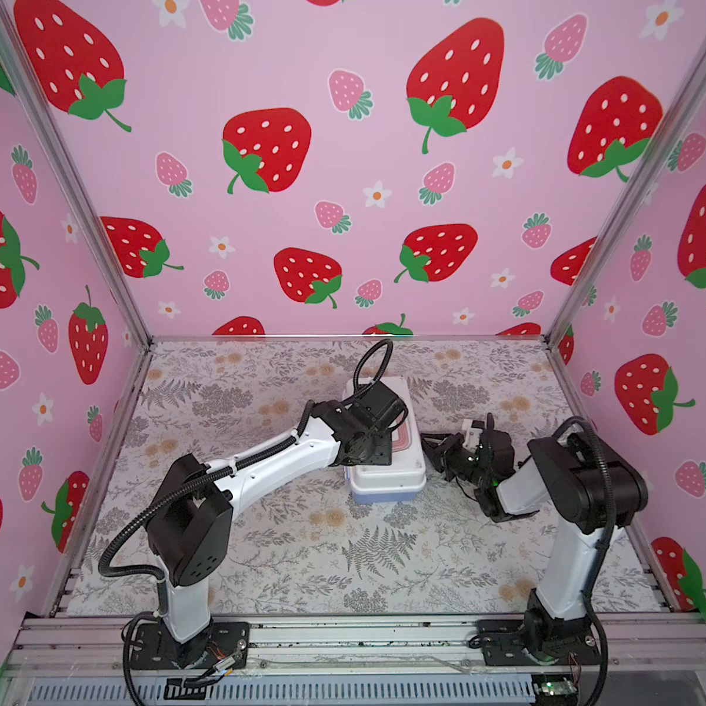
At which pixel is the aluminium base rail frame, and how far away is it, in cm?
(429, 639), 77.2 cm
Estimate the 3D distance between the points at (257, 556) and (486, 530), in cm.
47.2
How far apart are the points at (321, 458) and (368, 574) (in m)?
0.386
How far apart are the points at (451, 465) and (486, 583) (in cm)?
23.0
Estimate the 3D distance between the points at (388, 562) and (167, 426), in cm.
60.4
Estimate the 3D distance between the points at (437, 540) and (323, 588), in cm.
24.8
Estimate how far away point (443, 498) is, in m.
0.933
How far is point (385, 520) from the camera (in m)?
0.905
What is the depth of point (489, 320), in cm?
124.6
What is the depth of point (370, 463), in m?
0.764
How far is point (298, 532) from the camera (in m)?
0.892
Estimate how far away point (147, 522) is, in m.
0.513
